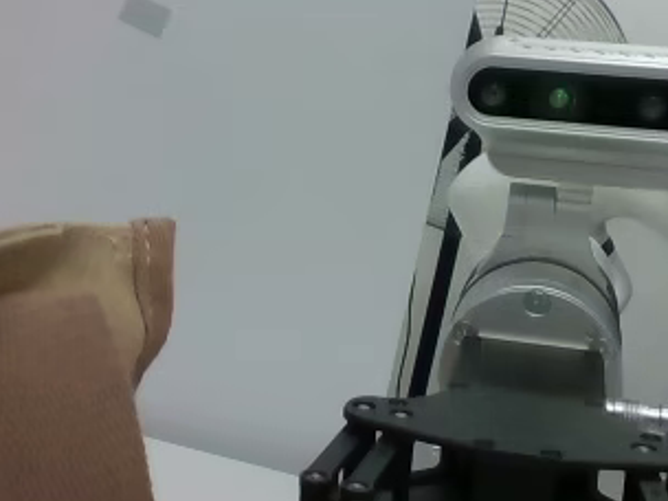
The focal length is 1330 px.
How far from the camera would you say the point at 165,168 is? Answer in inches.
Around 34.8 inches
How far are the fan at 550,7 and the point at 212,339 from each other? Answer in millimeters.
Around 1645 millimeters
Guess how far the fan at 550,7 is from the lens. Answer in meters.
Around 2.394 meters
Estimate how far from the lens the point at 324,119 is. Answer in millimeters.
Around 871 millimeters
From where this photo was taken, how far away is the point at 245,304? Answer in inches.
Around 35.1 inches
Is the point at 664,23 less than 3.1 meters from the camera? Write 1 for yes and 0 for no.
1
